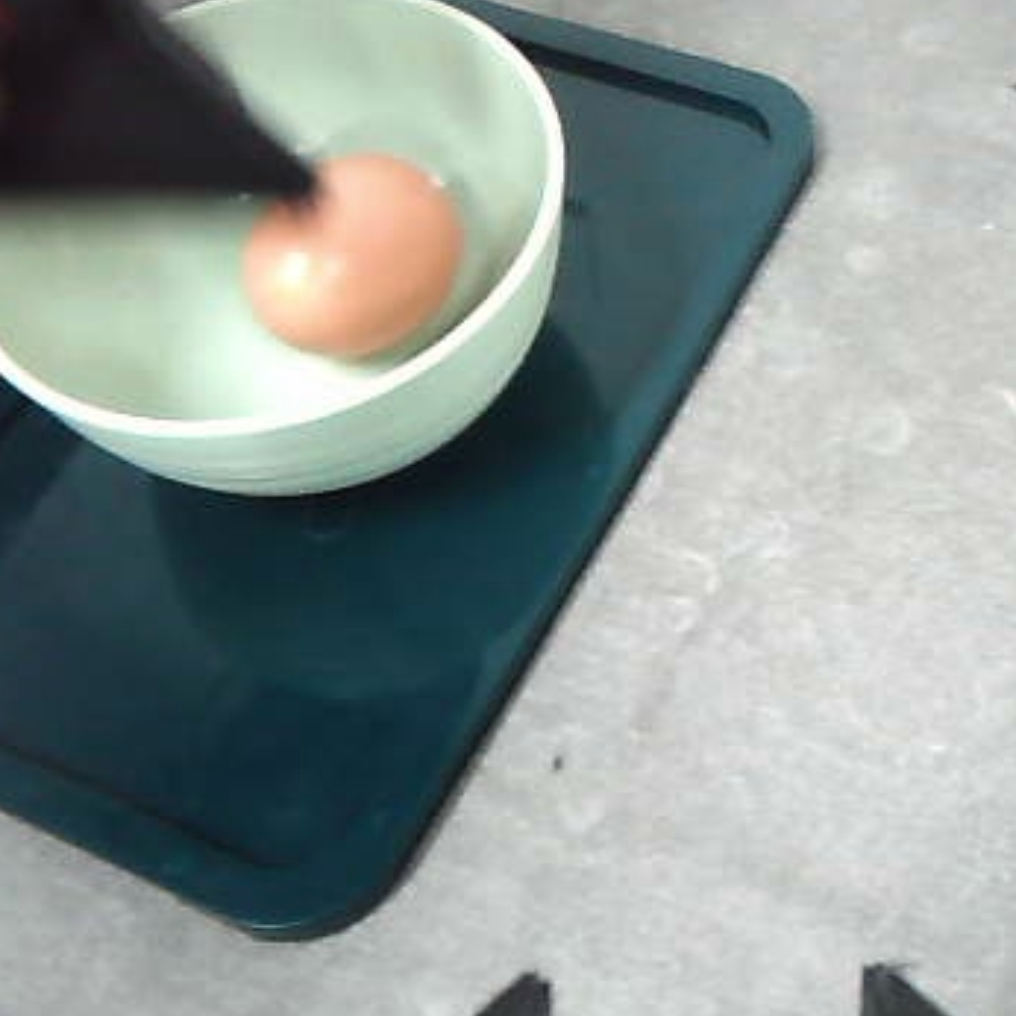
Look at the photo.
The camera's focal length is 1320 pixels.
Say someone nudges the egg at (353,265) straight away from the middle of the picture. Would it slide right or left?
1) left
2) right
1) left
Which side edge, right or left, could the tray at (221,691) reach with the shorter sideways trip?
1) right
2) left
2) left
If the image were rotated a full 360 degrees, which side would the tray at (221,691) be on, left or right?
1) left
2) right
1) left
